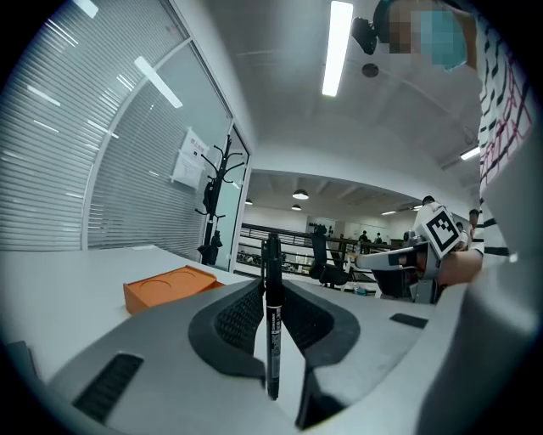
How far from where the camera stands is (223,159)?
1.05 m

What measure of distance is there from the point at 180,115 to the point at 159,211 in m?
0.76

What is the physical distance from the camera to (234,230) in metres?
2.28

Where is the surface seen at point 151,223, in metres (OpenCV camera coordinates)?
(-0.829, 0.036, 0.714)

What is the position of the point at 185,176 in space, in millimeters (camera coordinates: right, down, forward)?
(-721, -356, 958)

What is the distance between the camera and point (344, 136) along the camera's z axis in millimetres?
2310

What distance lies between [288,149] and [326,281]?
8.130 ft

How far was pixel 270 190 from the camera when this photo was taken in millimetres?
4575

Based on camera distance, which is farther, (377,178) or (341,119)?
(341,119)

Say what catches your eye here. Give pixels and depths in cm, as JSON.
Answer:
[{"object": "box", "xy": [169, 287], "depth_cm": 27.1}, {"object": "black marker pen", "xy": [272, 332], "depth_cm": 8.6}]

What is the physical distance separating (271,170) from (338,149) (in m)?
1.48

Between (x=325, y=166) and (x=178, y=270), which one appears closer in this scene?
(x=178, y=270)

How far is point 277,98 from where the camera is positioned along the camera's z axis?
6.907 ft

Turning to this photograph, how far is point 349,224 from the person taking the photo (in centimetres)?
412.5

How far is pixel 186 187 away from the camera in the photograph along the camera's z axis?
3.286ft

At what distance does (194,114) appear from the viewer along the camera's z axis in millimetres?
856

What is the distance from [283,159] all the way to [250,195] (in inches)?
101.19

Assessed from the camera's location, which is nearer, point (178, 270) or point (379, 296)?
point (178, 270)
